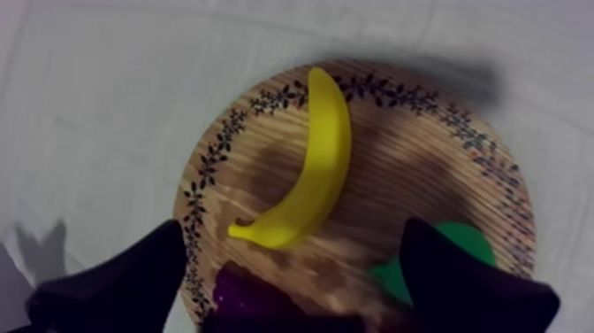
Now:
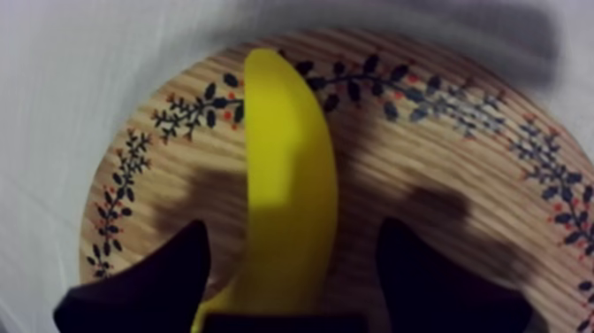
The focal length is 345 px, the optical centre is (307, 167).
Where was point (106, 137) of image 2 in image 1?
[211, 115]
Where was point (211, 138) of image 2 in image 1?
[285, 114]
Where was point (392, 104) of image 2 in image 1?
[380, 98]
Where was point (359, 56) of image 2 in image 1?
[363, 74]
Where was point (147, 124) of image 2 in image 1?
[245, 105]
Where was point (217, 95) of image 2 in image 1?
[289, 91]
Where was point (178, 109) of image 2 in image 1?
[266, 97]
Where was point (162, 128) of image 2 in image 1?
[255, 108]
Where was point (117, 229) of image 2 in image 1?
[213, 170]
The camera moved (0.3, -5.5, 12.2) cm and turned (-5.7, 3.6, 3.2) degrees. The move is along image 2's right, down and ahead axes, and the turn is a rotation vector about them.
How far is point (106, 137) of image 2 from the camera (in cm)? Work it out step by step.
In image 1: (211, 115)
Lens distortion: too large to triangulate
Depth ~ 16.9 cm
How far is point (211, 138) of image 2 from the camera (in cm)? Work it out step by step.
In image 1: (285, 114)
Lens distortion: small
Without the rotation = (285, 114) rotated by (5.7, -3.6, -3.2) degrees = (258, 80)
Disparity in y = 80 - 138 = -58 px
Pixels from centre = 80 - 167 = -87 px
Depth = (focal length * move down - pixels from centre * move ahead) / disparity = (345 * (-5.5) - (-87) * 12.2) / (-58) = (-1897.5 - (-1061.4)) / (-58) = -836.1 / (-58) = 14.4 cm
